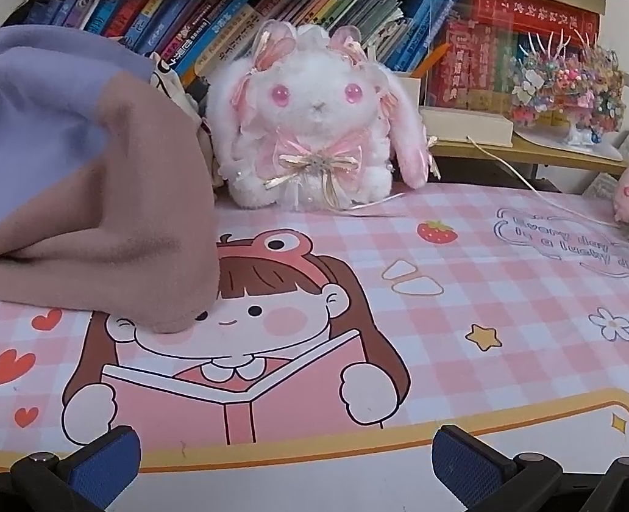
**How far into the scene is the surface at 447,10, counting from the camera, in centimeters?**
About 48.0 centimeters.

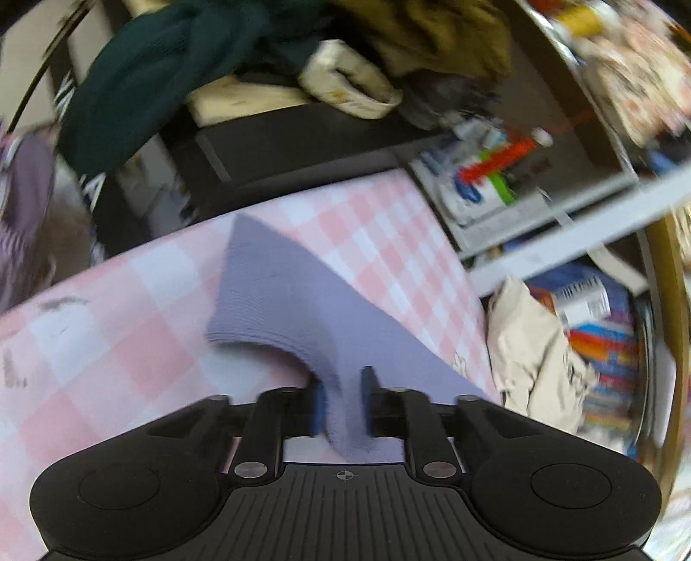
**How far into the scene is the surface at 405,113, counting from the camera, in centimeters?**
About 28.9 centimeters.

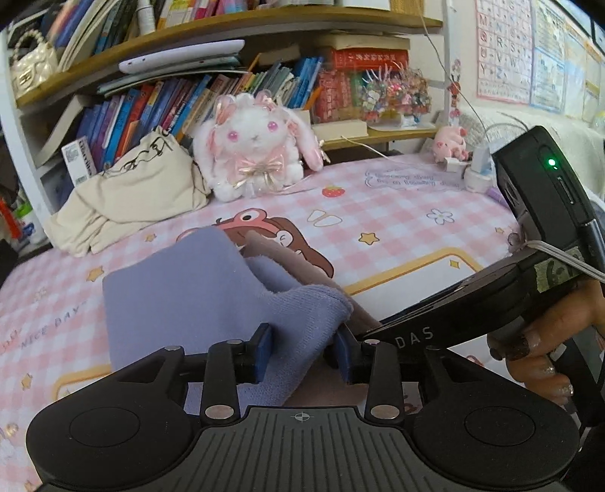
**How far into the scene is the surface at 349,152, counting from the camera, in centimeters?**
About 57.9 centimeters.

